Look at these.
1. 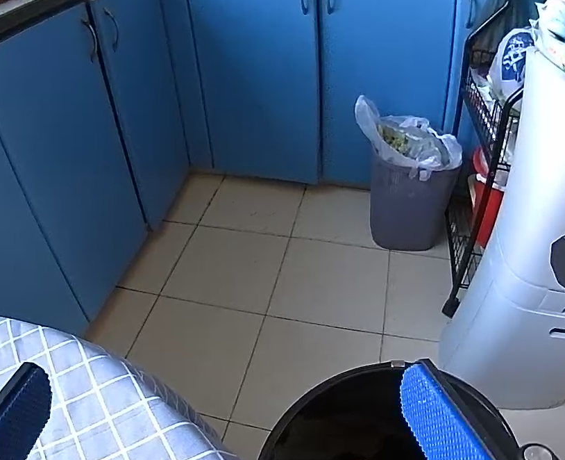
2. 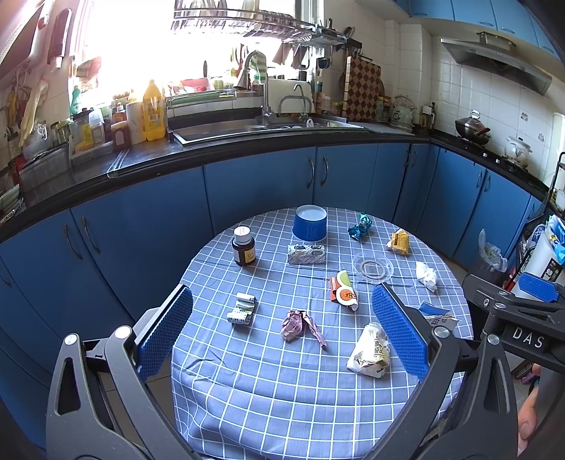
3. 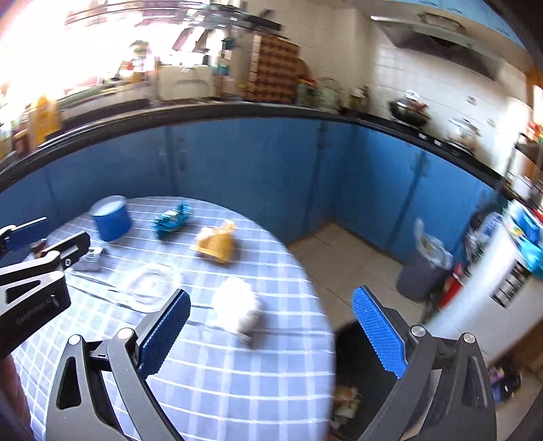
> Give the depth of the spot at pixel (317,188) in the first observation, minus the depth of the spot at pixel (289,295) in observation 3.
48.2 inches
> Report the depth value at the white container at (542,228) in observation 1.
22.4 inches
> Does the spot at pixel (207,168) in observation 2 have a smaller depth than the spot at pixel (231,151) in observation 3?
yep
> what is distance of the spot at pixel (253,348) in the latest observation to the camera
7.6 inches
